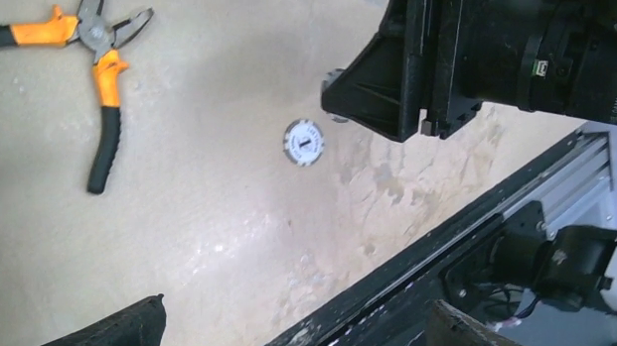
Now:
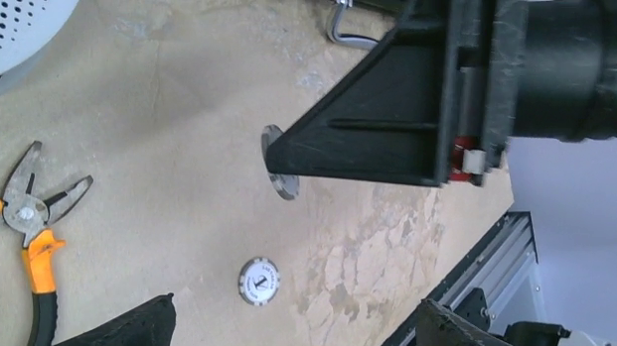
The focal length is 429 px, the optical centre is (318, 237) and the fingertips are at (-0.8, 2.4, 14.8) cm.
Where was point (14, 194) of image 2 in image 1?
[87, 13]
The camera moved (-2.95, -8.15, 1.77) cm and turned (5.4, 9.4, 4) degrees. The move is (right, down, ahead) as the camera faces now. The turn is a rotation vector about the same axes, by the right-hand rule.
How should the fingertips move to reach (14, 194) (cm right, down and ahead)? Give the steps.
Same point in image 1: (87, 13)
Lens distortion: small
Corrected for the turn = (87, 13) rotated by (-5.4, -9.4, -4) degrees = (-16, 61)
Parallax in y = 61 - 194 = -133 px
Pixels from centre = 61 - 237 = -176 px
Depth = (focal length * move down - pixels from centre * move ahead) / parallax = (429 * (-8.15) - (-176) * 1.77) / (-133) = (-3496.35 - (-311.52)) / (-133) = -3184.83 / (-133) = 23.9 cm
Right of the camera: about -17.2 cm
Down from the camera: about -2.4 cm
Offset = (right, down, depth) - fingertips = (-17.2, -2.4, 23.9) - (-0.8, 2.4, 14.8) = (-16.4, -4.8, 9.1) cm
Is that point where the fingertips would close? no
